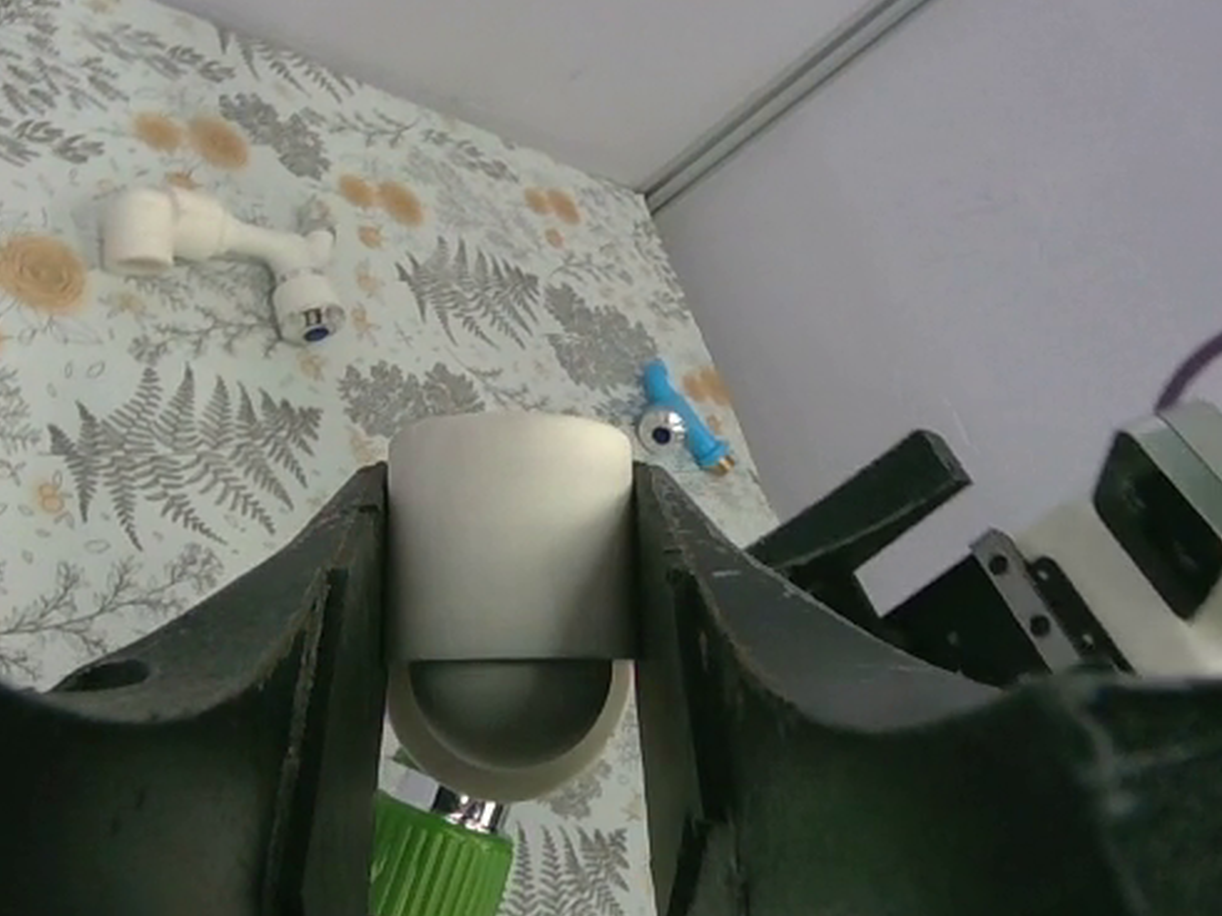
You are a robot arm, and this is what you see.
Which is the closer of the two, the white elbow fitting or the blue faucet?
white elbow fitting
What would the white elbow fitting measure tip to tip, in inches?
1.9
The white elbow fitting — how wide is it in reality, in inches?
1.2
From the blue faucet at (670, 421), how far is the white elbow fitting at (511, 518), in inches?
25.7
